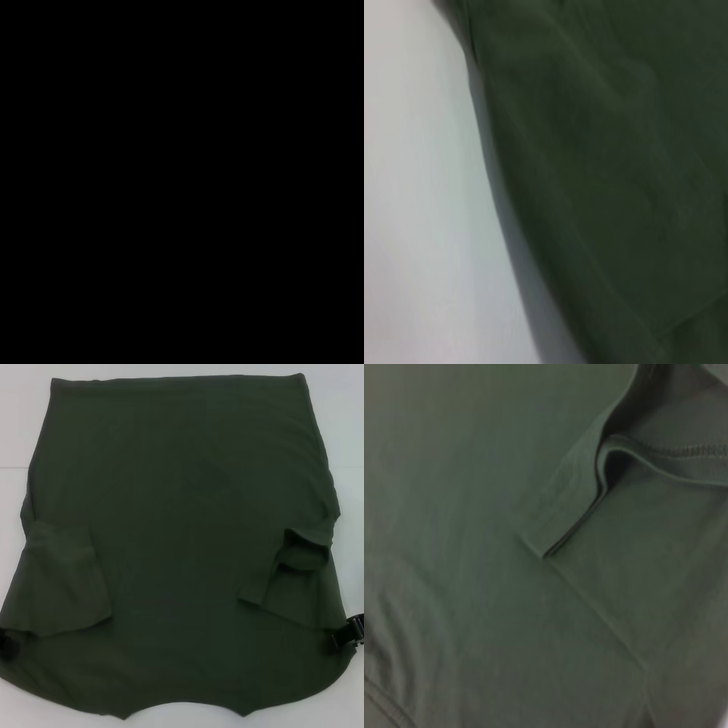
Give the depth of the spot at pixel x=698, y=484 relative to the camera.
21.0 centimetres
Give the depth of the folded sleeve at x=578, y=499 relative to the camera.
23.6 centimetres
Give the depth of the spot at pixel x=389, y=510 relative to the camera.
29.7 centimetres
